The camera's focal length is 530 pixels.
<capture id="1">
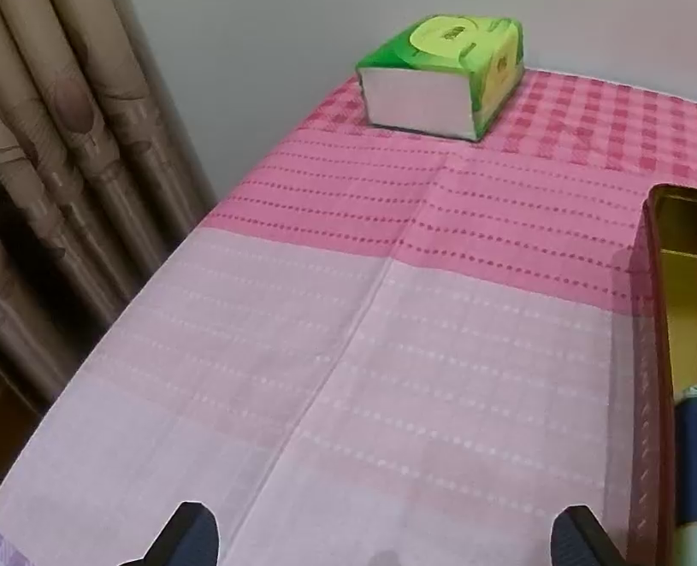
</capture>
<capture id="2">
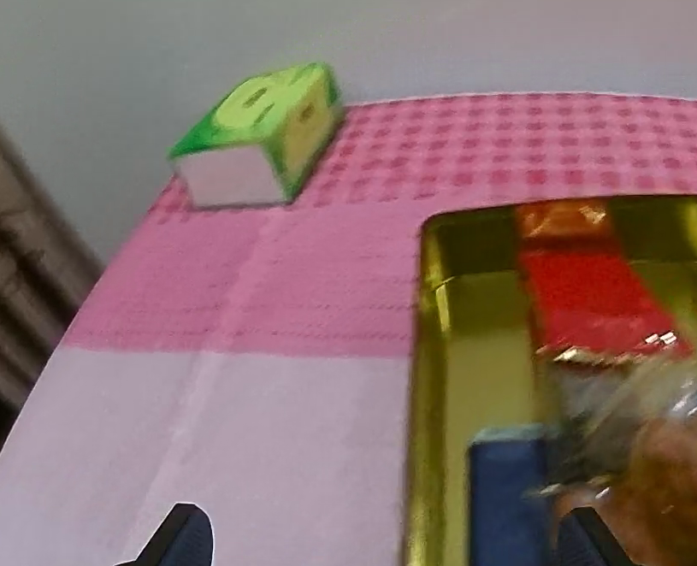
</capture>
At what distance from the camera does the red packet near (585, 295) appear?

About 20.5 cm

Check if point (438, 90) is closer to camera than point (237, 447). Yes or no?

No

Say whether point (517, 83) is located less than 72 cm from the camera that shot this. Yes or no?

Yes

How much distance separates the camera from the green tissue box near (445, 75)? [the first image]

About 34.8 cm

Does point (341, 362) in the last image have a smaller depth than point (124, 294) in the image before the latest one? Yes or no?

Yes

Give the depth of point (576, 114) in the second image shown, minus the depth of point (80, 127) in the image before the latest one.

-24.5 cm

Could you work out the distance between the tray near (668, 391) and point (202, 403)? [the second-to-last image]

About 20.9 cm

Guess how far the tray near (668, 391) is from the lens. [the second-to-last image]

About 15.7 cm

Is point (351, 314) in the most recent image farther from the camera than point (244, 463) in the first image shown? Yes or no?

Yes

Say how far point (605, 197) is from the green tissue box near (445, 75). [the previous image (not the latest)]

About 13.7 cm

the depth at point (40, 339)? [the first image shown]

About 64.1 cm

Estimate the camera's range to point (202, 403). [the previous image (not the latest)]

About 25.0 cm

